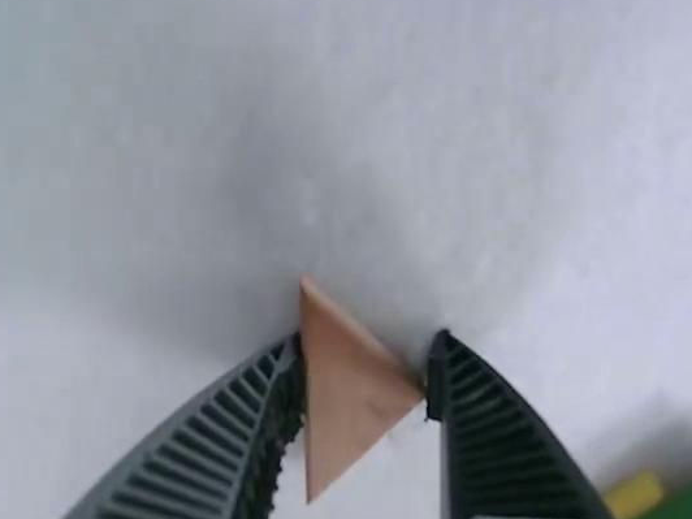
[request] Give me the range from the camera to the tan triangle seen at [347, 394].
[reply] 5 inches
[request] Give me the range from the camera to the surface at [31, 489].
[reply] 5 inches
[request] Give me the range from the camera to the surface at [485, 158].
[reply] 4 inches
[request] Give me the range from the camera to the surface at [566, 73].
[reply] 4 inches
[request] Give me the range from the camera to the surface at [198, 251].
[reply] 4 inches
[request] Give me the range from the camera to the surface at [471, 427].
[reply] 4 inches
